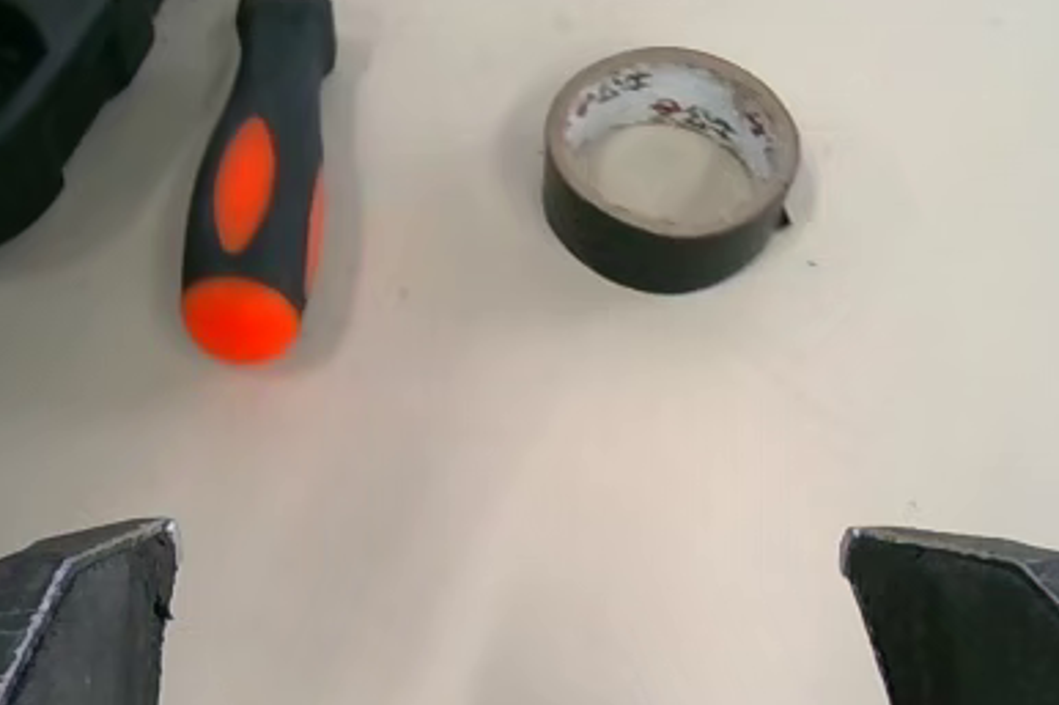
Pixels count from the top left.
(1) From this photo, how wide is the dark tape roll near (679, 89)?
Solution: 5.2 centimetres
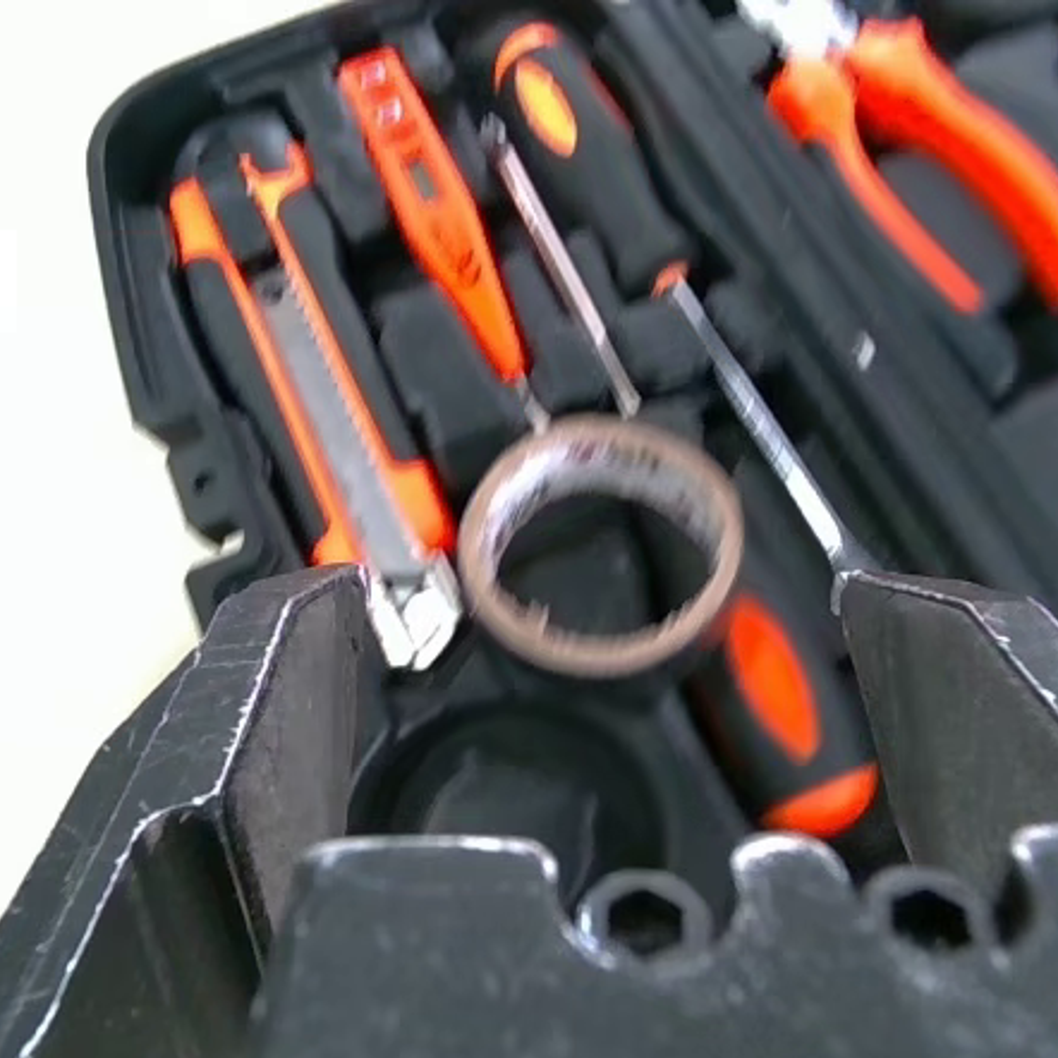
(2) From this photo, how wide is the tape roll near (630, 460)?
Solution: 5.2 centimetres
